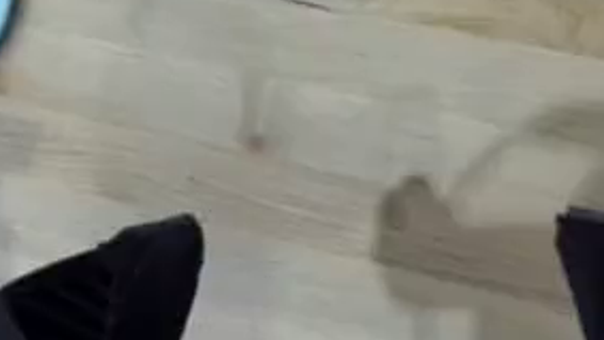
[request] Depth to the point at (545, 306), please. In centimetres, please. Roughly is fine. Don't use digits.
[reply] forty-one centimetres
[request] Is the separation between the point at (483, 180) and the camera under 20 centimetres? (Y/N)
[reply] N
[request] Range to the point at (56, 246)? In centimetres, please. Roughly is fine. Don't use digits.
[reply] forty-nine centimetres
